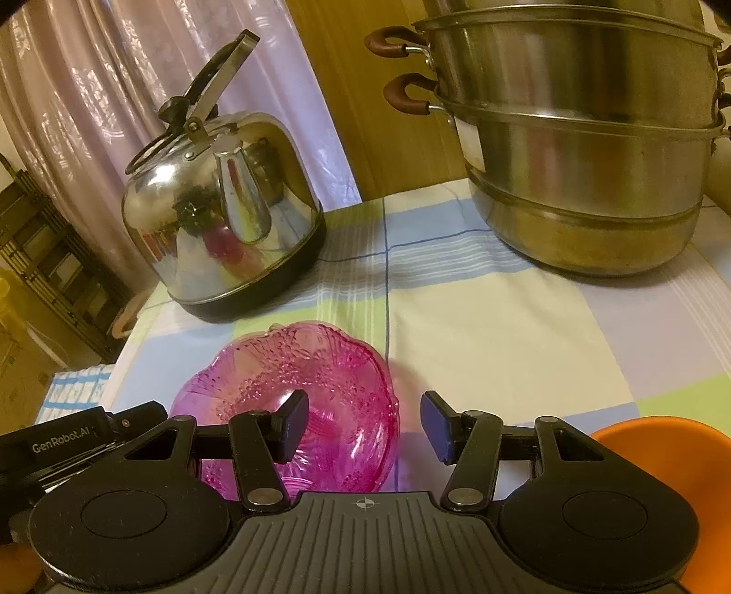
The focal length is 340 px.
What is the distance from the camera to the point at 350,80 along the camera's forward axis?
0.346 meters

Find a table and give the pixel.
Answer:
(494,329)

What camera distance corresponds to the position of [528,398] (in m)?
0.206

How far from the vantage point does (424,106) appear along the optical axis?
0.871 feet

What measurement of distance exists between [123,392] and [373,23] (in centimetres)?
53.6

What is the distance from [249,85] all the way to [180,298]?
109.7 centimetres

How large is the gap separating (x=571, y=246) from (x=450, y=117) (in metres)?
0.151

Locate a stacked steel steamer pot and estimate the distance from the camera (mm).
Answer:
[590,160], 173 mm

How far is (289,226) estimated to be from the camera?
336 millimetres

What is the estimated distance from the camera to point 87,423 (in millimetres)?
107

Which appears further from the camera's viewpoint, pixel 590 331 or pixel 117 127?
pixel 117 127

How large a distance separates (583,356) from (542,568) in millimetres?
218

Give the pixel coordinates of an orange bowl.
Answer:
[676,462]

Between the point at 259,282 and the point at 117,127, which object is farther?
the point at 117,127

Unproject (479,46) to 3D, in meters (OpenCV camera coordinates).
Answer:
(0.078, -0.181, 0.167)

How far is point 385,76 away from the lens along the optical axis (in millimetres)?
339

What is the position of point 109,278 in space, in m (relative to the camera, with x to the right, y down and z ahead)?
(-1.587, -0.231, 1.698)

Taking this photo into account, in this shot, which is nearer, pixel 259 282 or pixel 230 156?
pixel 230 156

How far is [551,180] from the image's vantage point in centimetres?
20.2

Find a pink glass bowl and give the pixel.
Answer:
(342, 404)

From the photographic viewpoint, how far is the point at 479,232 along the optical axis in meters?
0.339
